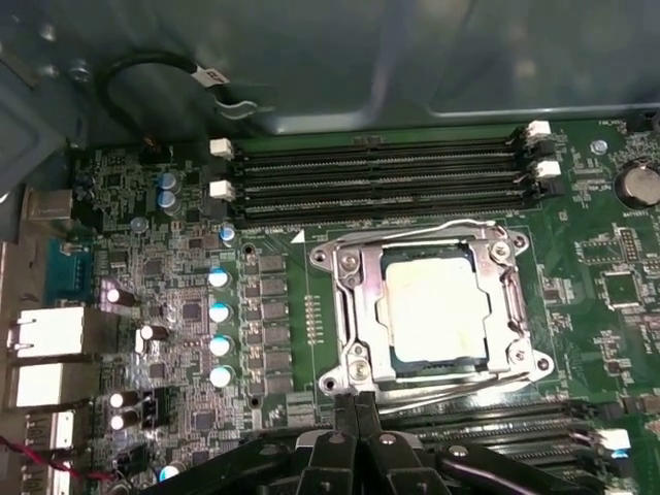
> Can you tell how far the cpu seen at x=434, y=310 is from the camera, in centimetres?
roughly 17.5 centimetres
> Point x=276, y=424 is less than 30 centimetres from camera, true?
yep
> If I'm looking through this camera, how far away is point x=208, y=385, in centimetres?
roughly 17.2 centimetres
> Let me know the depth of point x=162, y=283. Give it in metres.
roughly 0.182 metres
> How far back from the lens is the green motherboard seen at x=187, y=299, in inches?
roughly 7.1 inches
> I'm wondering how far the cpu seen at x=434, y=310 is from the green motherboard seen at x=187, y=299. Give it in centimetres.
roughly 10.8 centimetres
